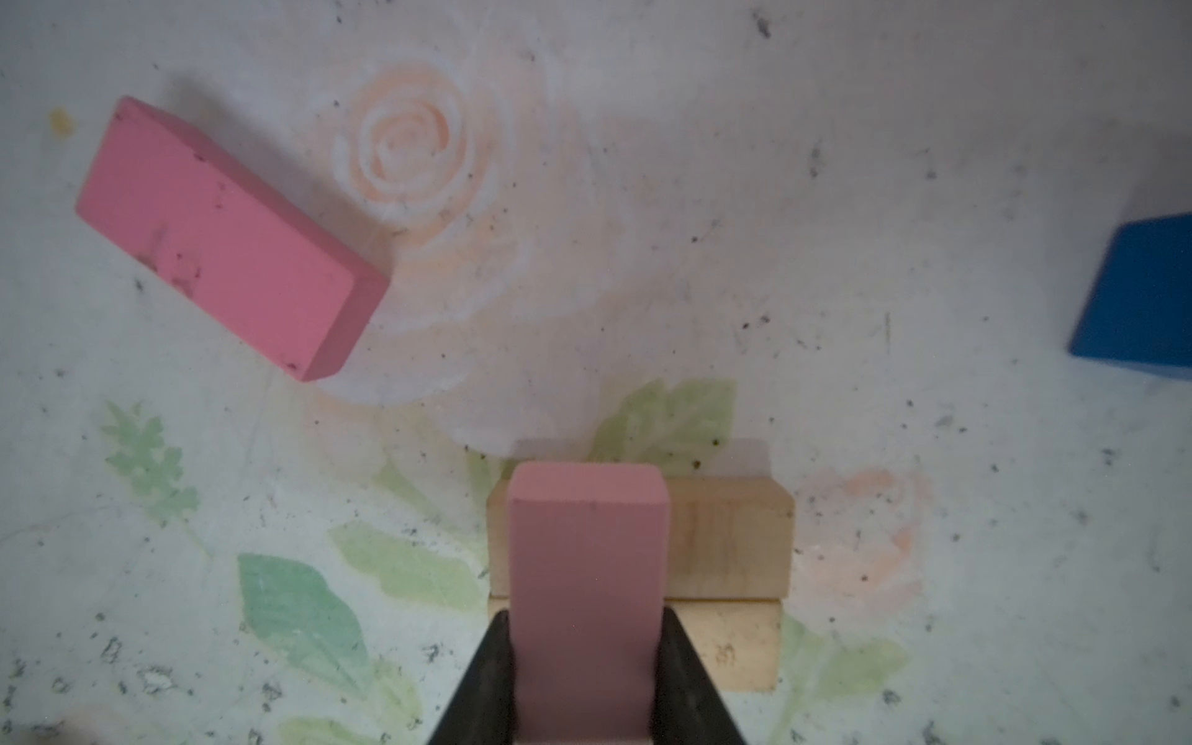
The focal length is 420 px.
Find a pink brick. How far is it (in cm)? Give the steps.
Location: (590, 513)
Edges: (510, 602), (662, 602)
Size in the image = 662 - 510 = 152 px
Real size ~ 2.9 cm
Distance from the camera = focal length * real size / size in the image = 420 * 2.9 / 152 = 8.0 cm
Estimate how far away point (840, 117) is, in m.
0.10
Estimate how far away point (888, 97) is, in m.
0.10
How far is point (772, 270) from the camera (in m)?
0.10
